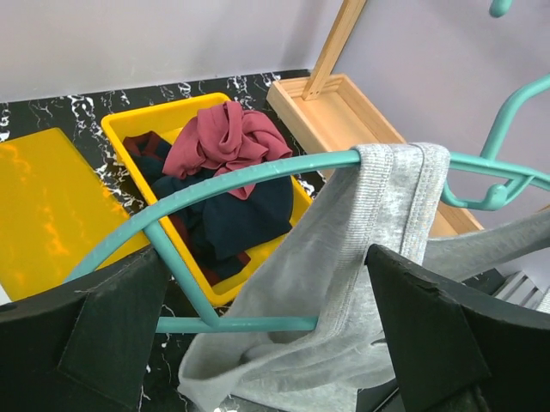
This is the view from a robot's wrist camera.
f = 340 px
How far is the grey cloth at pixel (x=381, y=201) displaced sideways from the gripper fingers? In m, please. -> 0.047 metres right
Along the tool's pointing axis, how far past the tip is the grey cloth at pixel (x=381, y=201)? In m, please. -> 0.014 metres
